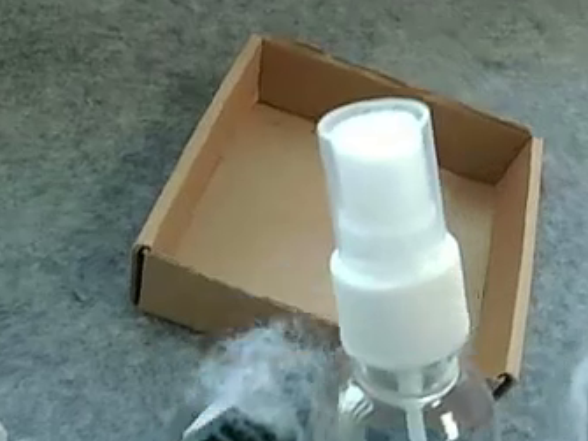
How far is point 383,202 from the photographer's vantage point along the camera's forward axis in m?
0.099

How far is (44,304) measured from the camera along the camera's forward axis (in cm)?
33.0

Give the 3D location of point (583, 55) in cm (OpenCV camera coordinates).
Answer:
(19.3, -11.0, 52.3)

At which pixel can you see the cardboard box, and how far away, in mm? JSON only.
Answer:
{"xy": [262, 201], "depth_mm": 385}

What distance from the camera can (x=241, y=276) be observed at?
35.3 centimetres

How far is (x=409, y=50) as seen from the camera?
49.1 cm

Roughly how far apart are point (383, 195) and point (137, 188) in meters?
0.293

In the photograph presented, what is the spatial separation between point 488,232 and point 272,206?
111mm

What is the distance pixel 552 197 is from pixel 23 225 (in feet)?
0.877

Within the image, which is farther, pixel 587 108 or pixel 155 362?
pixel 587 108

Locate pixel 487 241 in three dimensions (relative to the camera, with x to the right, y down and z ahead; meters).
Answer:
(0.097, 0.010, 0.394)

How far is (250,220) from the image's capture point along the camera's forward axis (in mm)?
376

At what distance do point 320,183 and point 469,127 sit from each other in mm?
82

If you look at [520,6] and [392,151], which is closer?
[392,151]

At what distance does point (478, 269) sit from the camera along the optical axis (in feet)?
1.248

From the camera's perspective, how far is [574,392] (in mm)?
343

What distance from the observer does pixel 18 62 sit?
1.375 ft

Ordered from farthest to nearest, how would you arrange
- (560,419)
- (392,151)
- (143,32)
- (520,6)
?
(520,6), (143,32), (560,419), (392,151)
